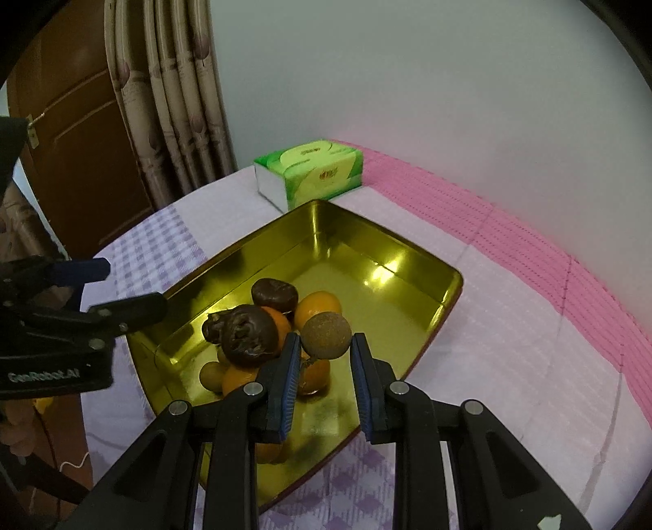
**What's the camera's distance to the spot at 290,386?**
About 85 millimeters.

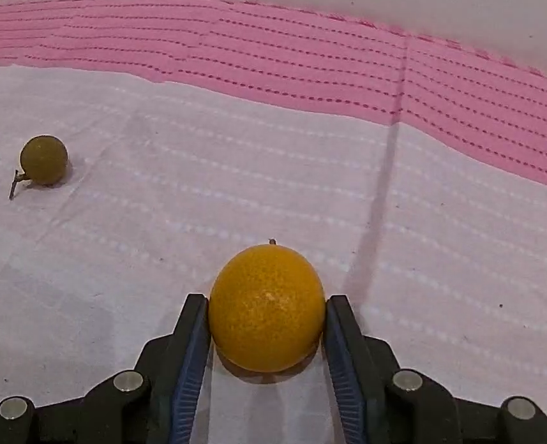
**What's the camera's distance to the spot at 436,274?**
About 146 millimeters.

